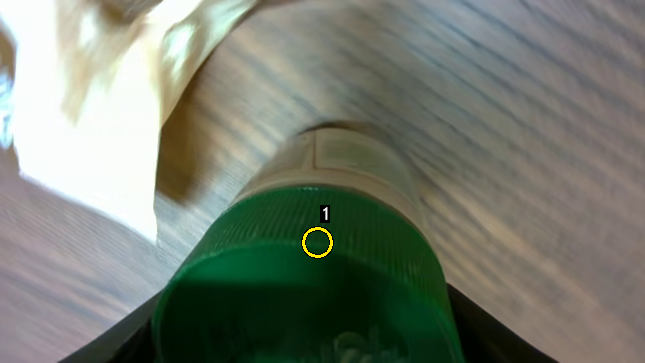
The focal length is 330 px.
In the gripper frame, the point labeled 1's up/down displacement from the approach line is 3.7cm up.
